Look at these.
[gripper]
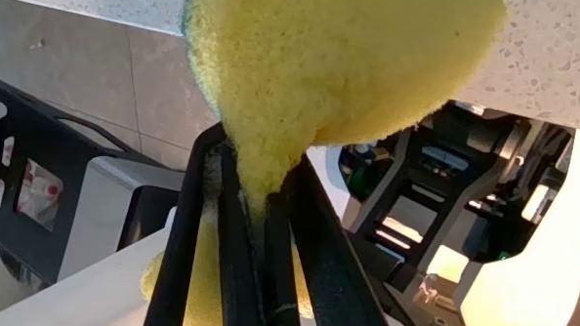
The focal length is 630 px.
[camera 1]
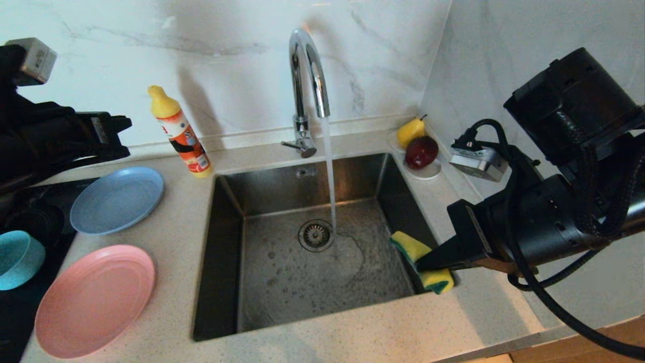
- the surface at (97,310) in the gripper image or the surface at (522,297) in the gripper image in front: the surface at (97,310) in the gripper image
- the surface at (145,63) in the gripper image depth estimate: 161.6 cm
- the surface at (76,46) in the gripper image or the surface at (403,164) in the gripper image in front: the surface at (403,164) in the gripper image
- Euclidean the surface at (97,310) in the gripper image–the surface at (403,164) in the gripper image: 78.8 cm
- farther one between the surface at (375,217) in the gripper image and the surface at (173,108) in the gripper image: the surface at (173,108) in the gripper image
